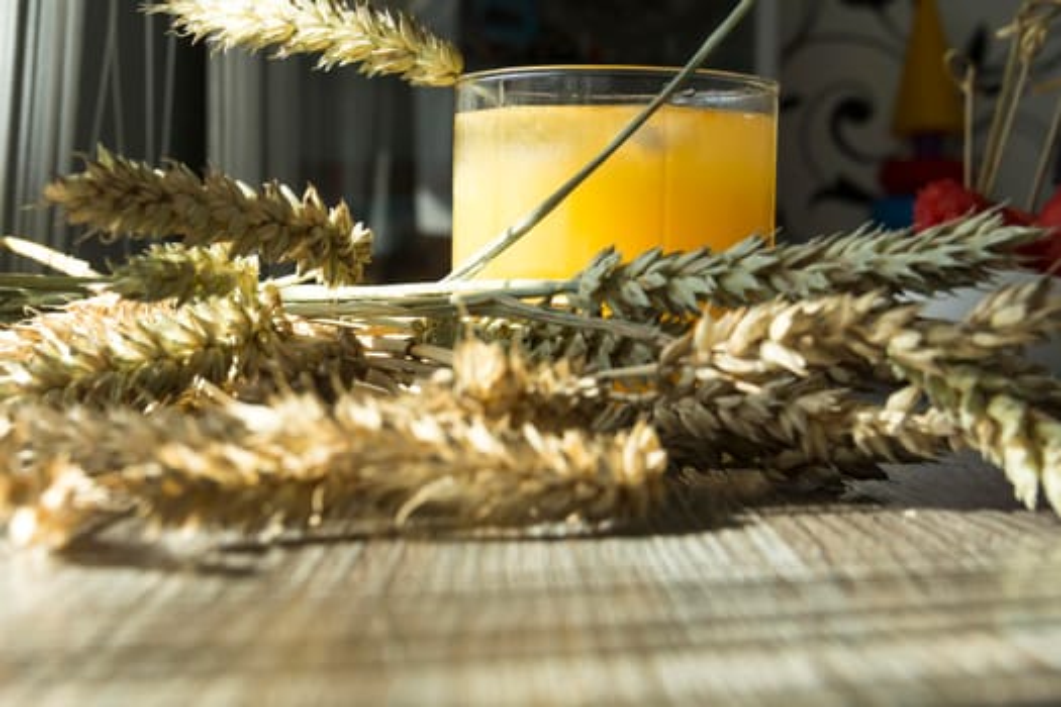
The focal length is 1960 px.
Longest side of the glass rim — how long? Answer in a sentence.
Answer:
It measures roughly 81 mm.
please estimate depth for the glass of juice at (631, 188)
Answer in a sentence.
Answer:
It's roughly 484 mm from the lens.
